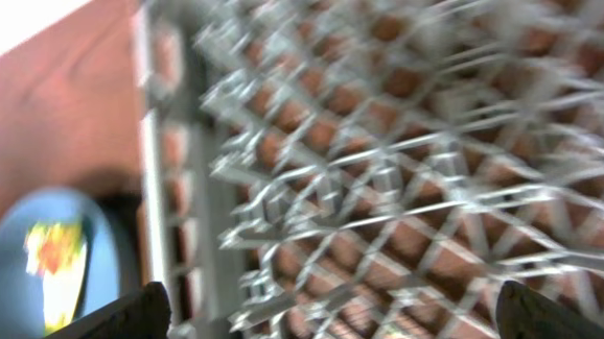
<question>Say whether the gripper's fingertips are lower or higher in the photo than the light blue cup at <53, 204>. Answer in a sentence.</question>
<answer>The gripper's fingertips are lower in the photo.</answer>
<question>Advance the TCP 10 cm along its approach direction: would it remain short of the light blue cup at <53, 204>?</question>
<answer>Yep.</answer>
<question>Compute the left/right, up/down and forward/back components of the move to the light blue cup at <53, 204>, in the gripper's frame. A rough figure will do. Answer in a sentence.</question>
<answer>You'd move 30 cm left, 10 cm down and 25 cm forward.</answer>
